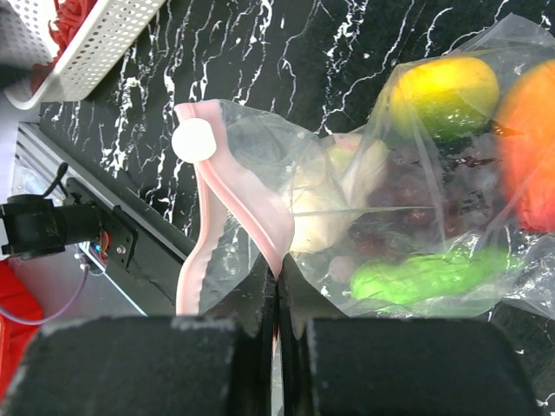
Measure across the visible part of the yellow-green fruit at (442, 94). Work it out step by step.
Actual span: about 5.7 cm
Opposite edges: (434, 60), (454, 138)
Apparent span = sqrt((454 - 434)^2 + (138 - 60)^2) = 81 px
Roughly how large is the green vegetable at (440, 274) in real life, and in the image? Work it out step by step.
Actual span: about 11.9 cm
Opposite edges: (351, 289), (509, 264)
Apparent span = sqrt((509 - 351)^2 + (289 - 264)^2) = 160 px
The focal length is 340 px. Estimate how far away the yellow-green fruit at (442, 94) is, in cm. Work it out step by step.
Depth = focal length * actual span / apparent span = 340 * 5.7 / 81 = 23.9 cm
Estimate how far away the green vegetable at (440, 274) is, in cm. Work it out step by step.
Depth = focal length * actual span / apparent span = 340 * 11.9 / 160 = 25.3 cm
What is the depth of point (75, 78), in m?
0.471
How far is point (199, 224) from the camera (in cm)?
45.5
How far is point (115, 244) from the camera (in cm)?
54.4
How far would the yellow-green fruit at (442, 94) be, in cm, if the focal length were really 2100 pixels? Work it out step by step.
Depth = focal length * actual span / apparent span = 2100 * 5.7 / 81 = 147.8 cm
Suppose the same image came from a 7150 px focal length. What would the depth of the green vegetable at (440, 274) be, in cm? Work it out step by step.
Depth = focal length * actual span / apparent span = 7150 * 11.9 / 160 = 531.8 cm
